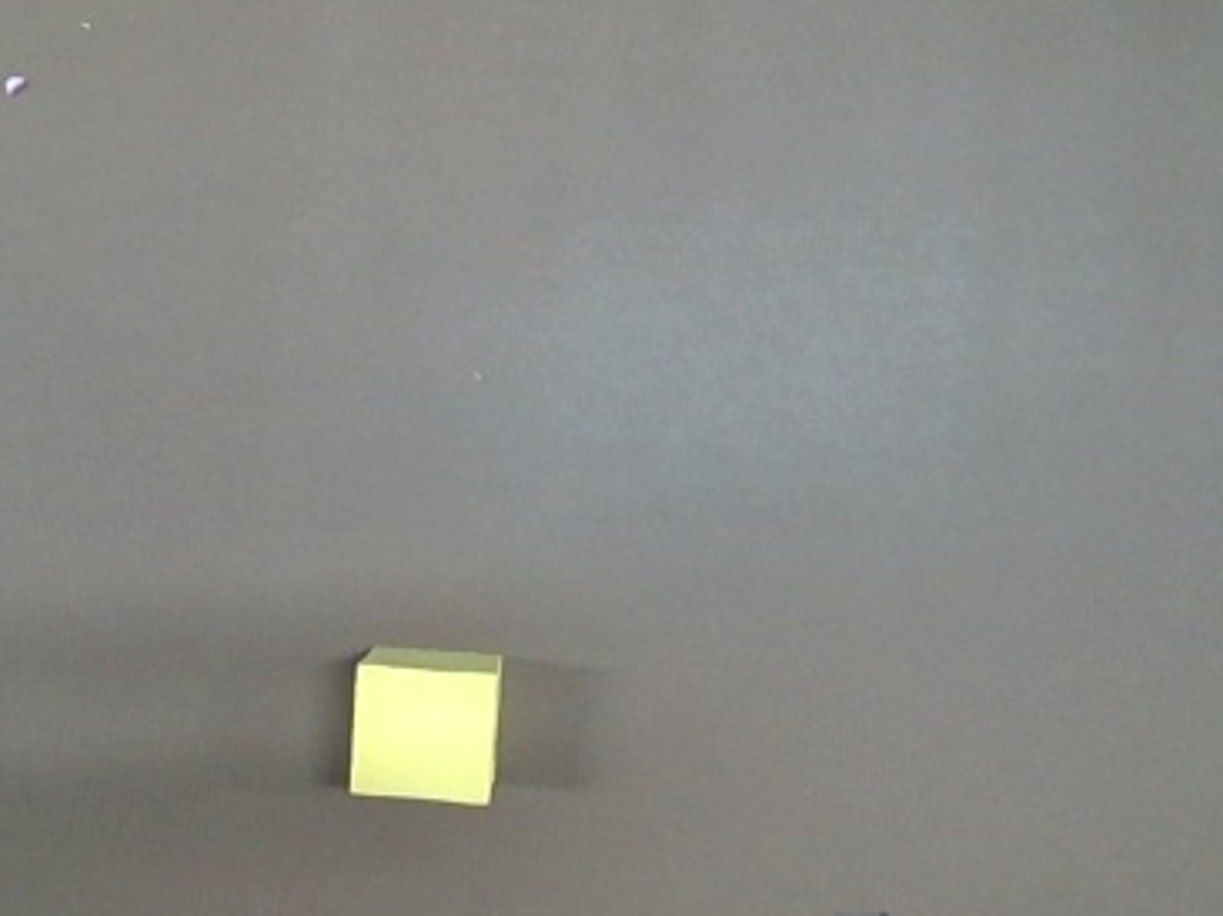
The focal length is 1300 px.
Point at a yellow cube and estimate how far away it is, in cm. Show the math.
Position in the image: (422, 703)
Endpoints: (420, 798), (430, 654)
Size in pixels = sqrt((430 - 420)^2 + (798 - 654)^2) = 144 px
True size: about 6.4 cm
Distance = focal length * true size / size in pixels = 1300 * 6.4 / 144 = 57.8 cm
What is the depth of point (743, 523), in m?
0.633
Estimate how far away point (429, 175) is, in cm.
63.3
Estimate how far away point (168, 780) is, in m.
0.637
